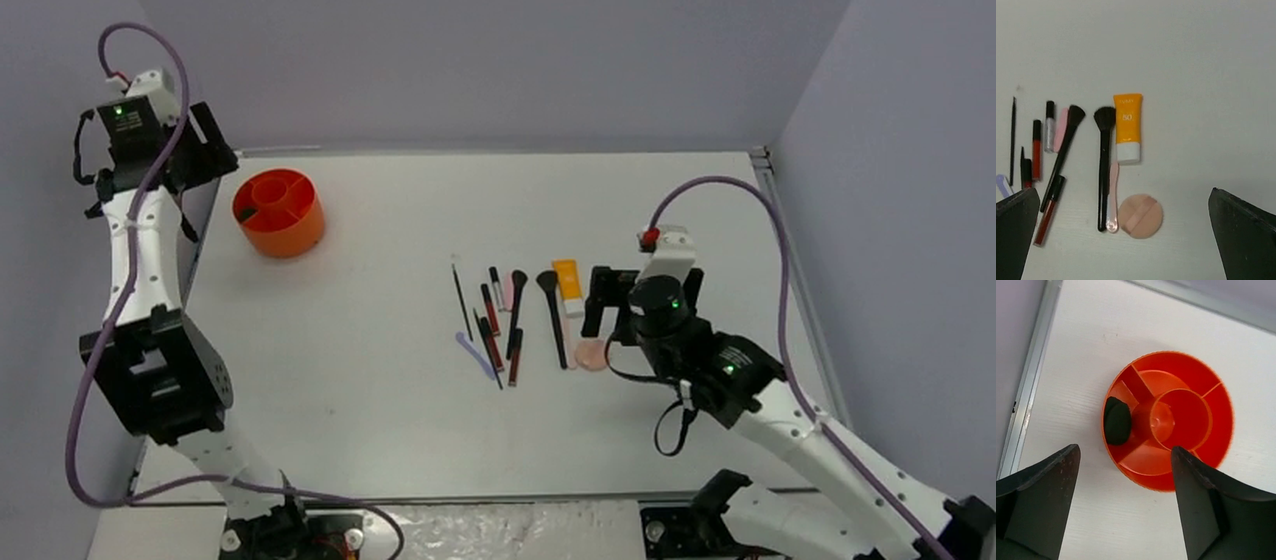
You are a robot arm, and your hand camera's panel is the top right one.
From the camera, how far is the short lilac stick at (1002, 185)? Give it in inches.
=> Roughly 17.1 in from the viewpoint.
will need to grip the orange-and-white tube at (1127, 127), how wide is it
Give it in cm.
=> I'd put it at 3.6 cm.
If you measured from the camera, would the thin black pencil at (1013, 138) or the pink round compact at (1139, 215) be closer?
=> The pink round compact sits closer.
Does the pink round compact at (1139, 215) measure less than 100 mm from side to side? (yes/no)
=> Yes.
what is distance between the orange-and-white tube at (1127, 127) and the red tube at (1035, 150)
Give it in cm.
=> Around 14.7 cm.
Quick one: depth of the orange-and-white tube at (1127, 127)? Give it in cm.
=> 41.9 cm or so.
